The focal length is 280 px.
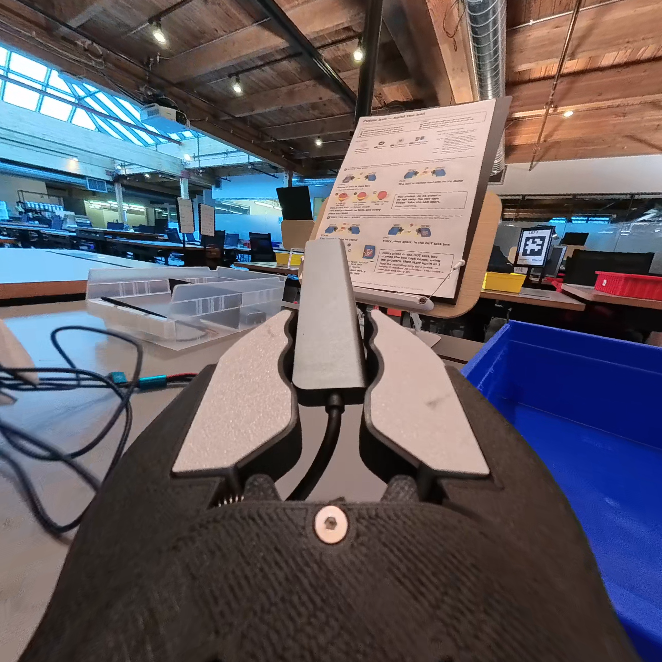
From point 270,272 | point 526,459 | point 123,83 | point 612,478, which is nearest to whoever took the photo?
point 526,459

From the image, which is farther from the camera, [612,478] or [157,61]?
[157,61]

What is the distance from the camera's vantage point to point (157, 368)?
1.197 feet

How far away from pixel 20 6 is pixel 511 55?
575.0cm

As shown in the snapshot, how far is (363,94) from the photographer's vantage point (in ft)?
2.79

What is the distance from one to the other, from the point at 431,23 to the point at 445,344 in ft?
11.09

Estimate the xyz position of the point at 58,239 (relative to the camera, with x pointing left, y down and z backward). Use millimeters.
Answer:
(4309, -1449, -4396)

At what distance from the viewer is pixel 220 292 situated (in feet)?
1.52

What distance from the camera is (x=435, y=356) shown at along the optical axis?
97 mm

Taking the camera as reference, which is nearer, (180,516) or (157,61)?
(180,516)

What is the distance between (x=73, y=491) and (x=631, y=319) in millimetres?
1952

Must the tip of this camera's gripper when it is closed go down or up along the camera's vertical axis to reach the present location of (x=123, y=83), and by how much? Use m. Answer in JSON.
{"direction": "up", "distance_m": 3.816}

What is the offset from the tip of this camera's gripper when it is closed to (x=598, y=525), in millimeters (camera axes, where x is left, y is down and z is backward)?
(-184, 142, -47)

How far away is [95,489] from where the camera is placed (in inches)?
7.35

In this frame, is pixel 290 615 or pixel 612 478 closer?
pixel 290 615

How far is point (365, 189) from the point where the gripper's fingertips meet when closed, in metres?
0.51

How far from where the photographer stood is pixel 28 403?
269 mm

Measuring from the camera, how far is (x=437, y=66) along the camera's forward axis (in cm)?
300.5

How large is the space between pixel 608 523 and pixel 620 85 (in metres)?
6.03

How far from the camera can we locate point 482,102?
1.787 feet

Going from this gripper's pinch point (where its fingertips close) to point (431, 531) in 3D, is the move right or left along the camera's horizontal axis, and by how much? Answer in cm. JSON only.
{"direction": "right", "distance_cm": 1.8}

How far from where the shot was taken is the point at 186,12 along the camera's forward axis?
3365mm

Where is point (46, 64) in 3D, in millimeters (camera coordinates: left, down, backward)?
(3724, -3480, -3629)

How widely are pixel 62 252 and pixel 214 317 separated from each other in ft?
4.88

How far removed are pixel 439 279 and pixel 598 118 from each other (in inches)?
266.38

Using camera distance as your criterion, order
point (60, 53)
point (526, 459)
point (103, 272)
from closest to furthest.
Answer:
point (526, 459) → point (103, 272) → point (60, 53)

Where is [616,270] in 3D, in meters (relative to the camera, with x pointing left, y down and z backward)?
(-2.141, -0.451, -2.081)
